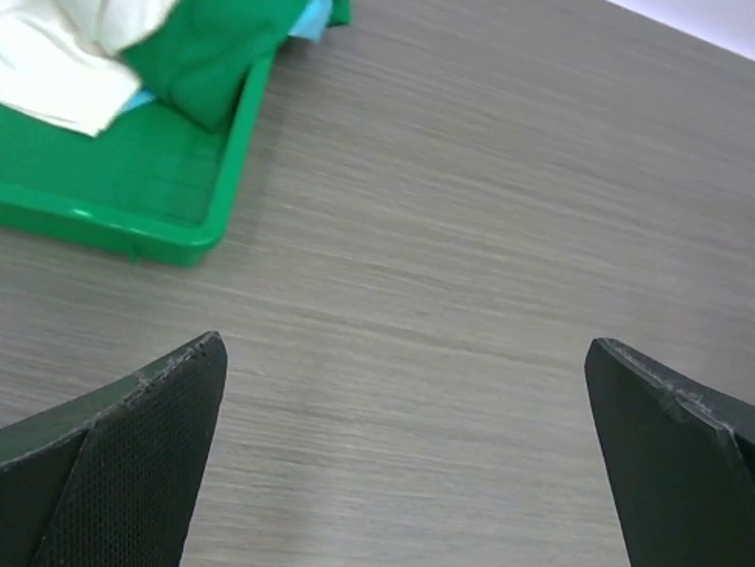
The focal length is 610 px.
Operator: Which way must you shift to be aligned with the tray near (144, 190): left or right?
Robot: Left
Operator: From this vantage point, how far off is the tray? A rough figure will do. Spell it out.
Robot: Forty centimetres
